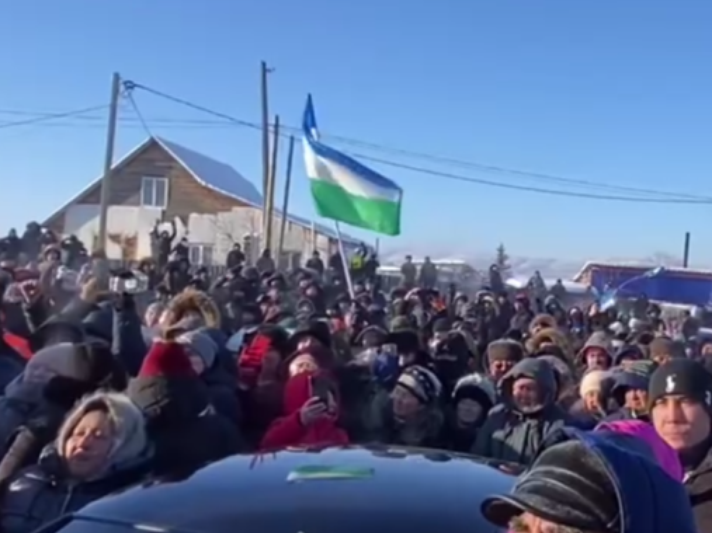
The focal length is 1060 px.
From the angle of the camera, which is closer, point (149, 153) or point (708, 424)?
point (708, 424)

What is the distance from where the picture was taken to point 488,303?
18.7 metres

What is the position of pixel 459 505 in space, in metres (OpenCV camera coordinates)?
(0.28, 0.65, 2.87)

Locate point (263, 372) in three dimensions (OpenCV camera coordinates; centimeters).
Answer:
(-66, 80, 826)

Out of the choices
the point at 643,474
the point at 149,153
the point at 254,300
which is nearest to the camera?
the point at 643,474

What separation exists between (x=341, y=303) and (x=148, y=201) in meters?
21.8

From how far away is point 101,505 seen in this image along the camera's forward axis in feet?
10.2

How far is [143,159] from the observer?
40.4 meters

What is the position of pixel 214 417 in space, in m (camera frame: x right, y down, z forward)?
(-0.66, 0.73, 5.37)

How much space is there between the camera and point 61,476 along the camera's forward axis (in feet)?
13.6

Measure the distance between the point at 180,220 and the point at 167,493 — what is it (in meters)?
31.2

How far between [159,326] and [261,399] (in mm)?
1392

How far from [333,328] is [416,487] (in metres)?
10.1

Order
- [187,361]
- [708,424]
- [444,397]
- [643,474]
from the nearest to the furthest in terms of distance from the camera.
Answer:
[643,474]
[708,424]
[187,361]
[444,397]

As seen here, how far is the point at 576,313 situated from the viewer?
21928 millimetres

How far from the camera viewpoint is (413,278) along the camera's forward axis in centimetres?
2537

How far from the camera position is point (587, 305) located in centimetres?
2702

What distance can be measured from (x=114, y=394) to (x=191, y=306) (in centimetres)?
435

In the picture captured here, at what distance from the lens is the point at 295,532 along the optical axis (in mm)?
2720

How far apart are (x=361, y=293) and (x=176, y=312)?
11176 millimetres

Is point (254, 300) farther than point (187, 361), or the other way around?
point (254, 300)

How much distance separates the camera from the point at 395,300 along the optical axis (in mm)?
18700

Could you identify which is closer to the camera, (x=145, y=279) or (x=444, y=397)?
(x=444, y=397)
